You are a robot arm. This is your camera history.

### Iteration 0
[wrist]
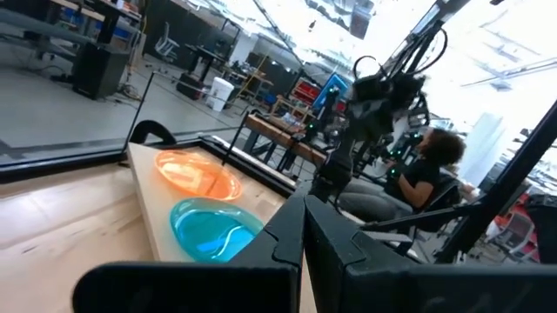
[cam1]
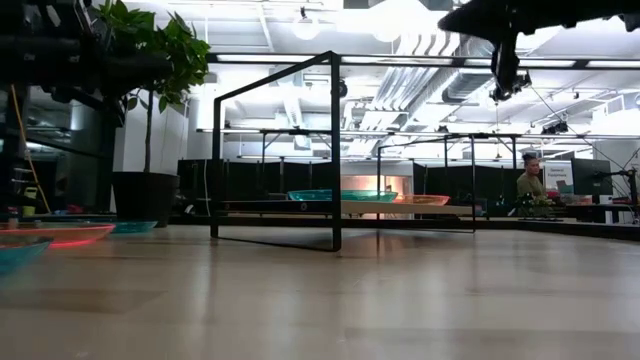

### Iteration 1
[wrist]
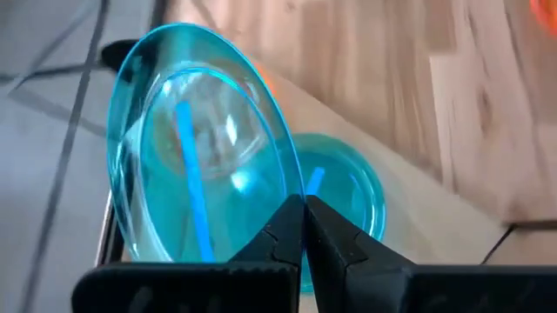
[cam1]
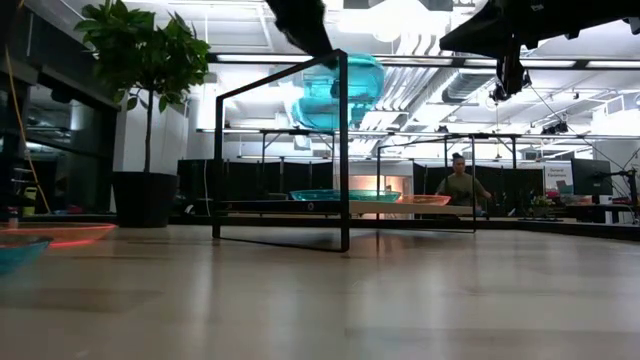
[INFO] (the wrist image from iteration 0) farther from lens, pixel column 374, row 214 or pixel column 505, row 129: Pixel column 505, row 129.
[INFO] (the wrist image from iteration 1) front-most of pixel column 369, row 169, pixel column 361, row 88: Pixel column 369, row 169.
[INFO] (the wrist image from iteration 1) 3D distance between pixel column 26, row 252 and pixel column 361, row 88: 0.58 m.
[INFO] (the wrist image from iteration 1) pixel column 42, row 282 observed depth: 0.43 m.
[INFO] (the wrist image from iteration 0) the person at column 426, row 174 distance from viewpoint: 1.94 m.
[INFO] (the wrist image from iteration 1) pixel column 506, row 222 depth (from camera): 0.28 m.
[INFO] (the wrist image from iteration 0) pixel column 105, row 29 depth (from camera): 3.49 m.
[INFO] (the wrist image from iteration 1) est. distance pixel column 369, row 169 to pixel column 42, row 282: 0.52 m.
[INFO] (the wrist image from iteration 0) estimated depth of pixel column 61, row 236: 0.31 m.
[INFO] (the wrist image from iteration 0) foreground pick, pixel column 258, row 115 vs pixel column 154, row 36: Pixel column 258, row 115.
